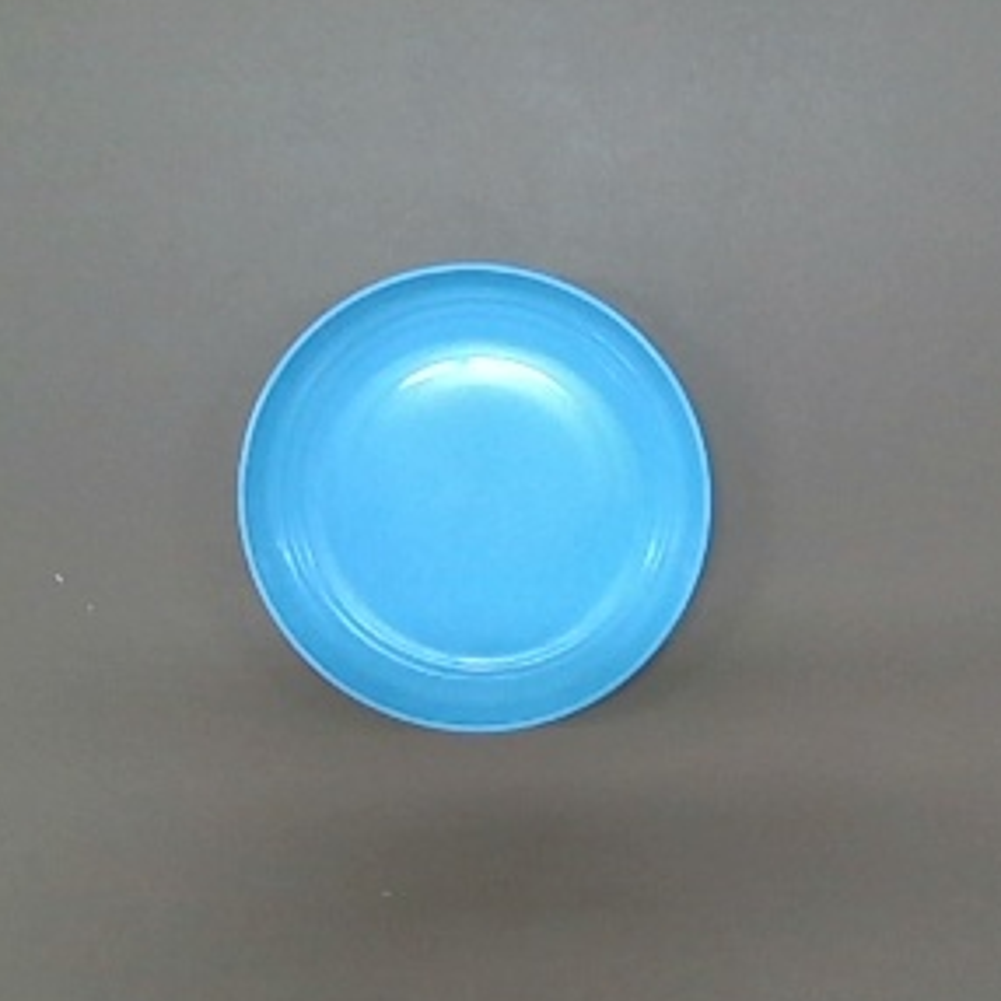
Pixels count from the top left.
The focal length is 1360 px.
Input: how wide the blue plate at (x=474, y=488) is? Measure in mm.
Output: ~196 mm.
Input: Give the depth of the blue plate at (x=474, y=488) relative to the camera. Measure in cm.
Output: ~58.4 cm.
